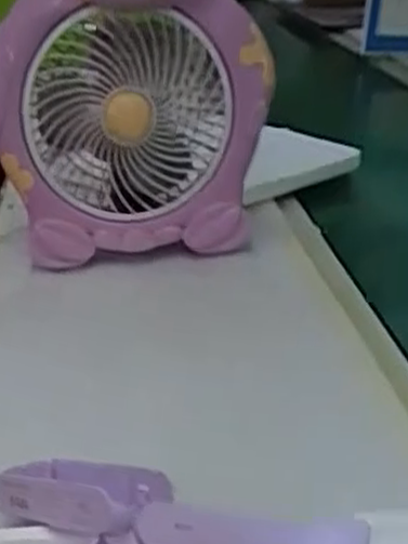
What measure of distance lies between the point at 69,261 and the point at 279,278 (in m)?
0.195

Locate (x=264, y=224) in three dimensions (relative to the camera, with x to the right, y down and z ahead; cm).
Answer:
(5.8, -4.5, 81.5)

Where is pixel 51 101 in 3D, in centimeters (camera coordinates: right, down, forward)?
(-14.2, -15.6, 76.1)

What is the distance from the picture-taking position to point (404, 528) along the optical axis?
419mm

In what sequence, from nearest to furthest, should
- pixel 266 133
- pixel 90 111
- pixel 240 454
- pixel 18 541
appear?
pixel 18 541 → pixel 240 454 → pixel 90 111 → pixel 266 133

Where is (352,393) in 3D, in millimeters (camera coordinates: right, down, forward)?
(108, 89, 594)

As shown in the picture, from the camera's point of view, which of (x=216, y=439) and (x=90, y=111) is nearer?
(x=216, y=439)

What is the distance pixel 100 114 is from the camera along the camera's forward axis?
2.417ft

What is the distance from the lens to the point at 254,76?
0.759m

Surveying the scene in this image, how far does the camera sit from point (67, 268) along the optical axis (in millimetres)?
756

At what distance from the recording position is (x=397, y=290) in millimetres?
1914

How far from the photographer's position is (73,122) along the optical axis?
0.765 m

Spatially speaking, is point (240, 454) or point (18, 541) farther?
point (240, 454)

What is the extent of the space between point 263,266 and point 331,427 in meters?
0.179

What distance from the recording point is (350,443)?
1.972 feet

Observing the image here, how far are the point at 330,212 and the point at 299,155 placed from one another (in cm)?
11.4

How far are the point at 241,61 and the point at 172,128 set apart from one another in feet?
0.278

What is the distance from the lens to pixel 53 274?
2.438 feet

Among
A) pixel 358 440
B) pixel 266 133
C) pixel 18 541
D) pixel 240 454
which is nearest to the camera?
pixel 18 541

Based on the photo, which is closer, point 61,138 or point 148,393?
point 148,393

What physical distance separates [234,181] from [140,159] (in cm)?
8.9

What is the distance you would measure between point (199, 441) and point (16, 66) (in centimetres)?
40.4

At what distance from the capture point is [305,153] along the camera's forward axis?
999mm
